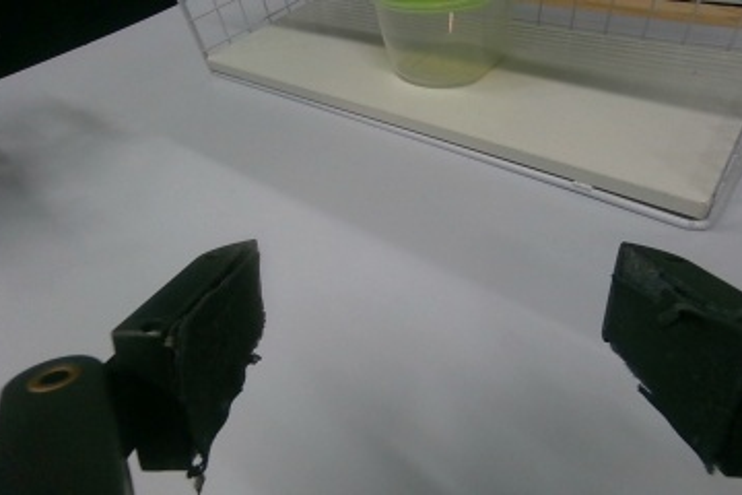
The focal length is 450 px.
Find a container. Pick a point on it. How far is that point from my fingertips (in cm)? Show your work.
Where the fingertips would meet: pixel (424, 273), depth ≈ 11.2 cm
Container: pixel (446, 36), depth ≈ 27.3 cm
Forward = object depth - fingertip depth = 27.3 - 11.2 = 16.1 cm
Right of the fingertips ≈ 2.6 cm
Down from the fingertips ≈ -13.5 cm
Straight-line distance = sqrt(forward^2 + right^2 + down^2) = sqrt(16.1^2 + 2.6^2 + (-13.5)^2) = 21.2 cm
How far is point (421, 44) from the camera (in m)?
0.281
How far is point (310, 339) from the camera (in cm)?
19.7
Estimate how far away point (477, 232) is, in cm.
22.8
